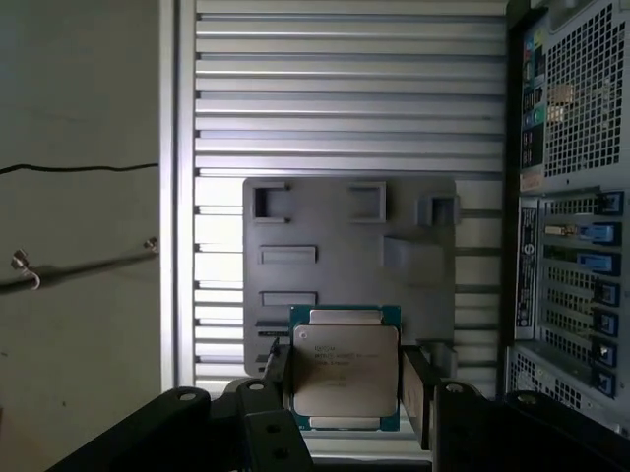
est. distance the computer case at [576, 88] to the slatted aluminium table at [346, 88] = 0.202 metres
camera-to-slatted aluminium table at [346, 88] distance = 0.398 metres
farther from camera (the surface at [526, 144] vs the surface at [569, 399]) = The surface at [526, 144]
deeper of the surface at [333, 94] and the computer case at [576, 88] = The surface at [333, 94]
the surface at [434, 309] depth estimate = 0.403 metres
